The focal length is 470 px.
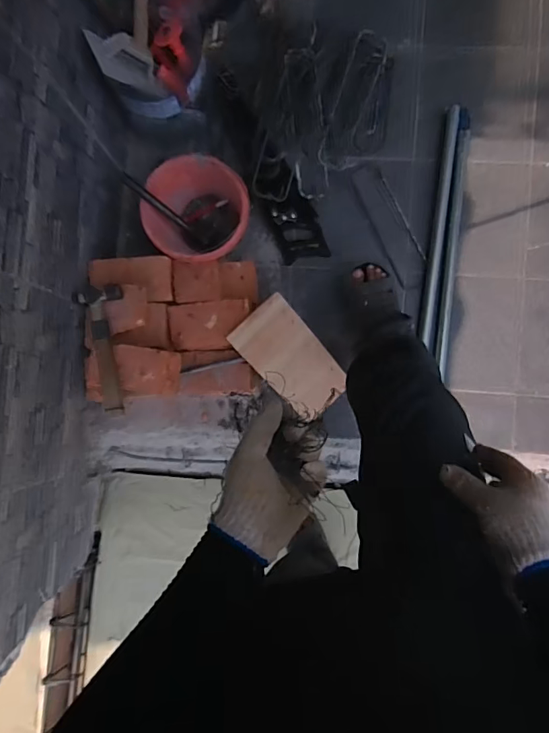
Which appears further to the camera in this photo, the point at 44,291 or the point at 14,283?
the point at 44,291

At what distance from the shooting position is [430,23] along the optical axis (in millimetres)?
1332

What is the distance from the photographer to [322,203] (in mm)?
1292

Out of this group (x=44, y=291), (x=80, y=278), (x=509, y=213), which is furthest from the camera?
(x=509, y=213)

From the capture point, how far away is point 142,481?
1.40 meters

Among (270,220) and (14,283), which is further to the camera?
(270,220)

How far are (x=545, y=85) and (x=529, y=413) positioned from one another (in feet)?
2.87

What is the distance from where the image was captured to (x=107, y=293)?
1090mm

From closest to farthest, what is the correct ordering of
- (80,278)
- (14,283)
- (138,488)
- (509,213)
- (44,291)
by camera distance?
(14,283), (44,291), (80,278), (509,213), (138,488)

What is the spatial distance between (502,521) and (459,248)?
958 mm

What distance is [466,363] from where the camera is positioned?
124.5 centimetres

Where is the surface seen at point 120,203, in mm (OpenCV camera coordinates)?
(-432, -451, 1335)

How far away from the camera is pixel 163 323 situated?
45.32 inches

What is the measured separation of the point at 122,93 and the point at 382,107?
68.6 cm

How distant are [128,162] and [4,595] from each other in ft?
3.70

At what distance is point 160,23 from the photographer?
1210 millimetres

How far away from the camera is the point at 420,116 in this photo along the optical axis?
1302mm

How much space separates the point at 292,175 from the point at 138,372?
65.7 cm

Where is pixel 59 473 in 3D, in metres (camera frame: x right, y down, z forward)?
(-0.501, 0.250, 1.084)

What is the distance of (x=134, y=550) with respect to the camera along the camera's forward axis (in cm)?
138.6

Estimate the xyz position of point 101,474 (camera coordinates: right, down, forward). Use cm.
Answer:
(-53.0, 33.2, 142.1)

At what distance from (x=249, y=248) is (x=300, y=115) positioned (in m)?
0.37

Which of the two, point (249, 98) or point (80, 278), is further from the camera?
point (249, 98)
